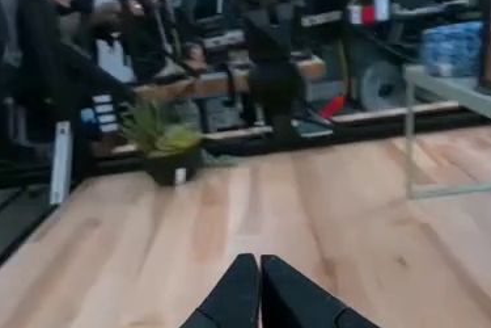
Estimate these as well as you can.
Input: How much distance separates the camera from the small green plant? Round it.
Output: ~67 cm
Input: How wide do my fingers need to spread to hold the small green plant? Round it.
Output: ~7 cm
